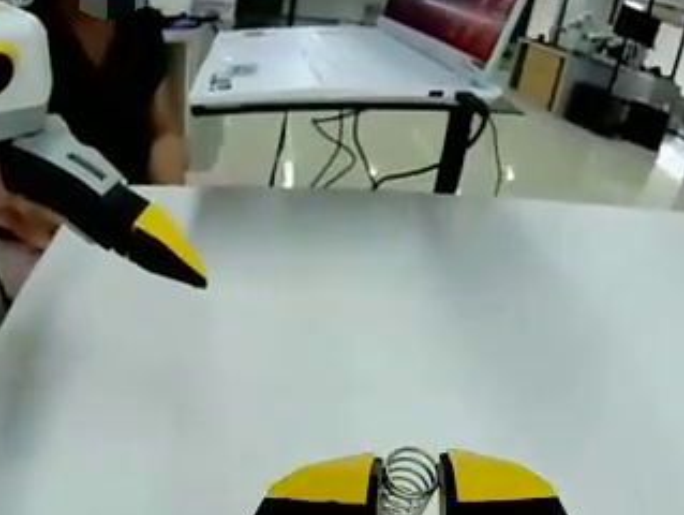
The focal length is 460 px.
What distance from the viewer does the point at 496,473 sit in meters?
0.089

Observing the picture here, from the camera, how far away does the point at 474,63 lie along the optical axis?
1.188 feet

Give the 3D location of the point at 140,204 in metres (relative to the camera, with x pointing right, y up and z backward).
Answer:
(-0.104, 0.027, -0.216)

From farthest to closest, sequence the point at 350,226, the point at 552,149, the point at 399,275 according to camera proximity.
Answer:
the point at 552,149, the point at 350,226, the point at 399,275

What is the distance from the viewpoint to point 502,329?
34.0 cm

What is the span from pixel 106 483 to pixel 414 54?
18.85 inches

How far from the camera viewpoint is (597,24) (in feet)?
15.781

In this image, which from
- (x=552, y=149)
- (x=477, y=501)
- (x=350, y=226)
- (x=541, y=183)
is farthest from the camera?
(x=552, y=149)

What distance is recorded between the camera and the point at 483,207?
0.526m

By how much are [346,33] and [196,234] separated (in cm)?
35.0

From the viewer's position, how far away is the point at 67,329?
28.9 centimetres

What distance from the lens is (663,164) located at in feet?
13.047

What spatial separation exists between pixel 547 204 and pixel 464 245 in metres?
0.200

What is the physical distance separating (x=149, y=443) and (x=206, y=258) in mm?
186

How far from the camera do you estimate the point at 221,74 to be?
36.9 cm

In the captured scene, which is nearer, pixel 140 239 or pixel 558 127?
pixel 140 239

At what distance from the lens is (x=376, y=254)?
1.354ft

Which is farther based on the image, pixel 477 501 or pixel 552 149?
pixel 552 149

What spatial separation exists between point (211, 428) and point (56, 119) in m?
0.196

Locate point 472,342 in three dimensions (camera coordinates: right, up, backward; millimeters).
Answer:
(96, -63, -324)

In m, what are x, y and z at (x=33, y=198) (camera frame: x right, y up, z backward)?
(-0.167, 0.031, -0.202)

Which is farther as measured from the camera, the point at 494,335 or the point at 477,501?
the point at 494,335

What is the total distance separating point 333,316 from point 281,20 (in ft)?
18.839
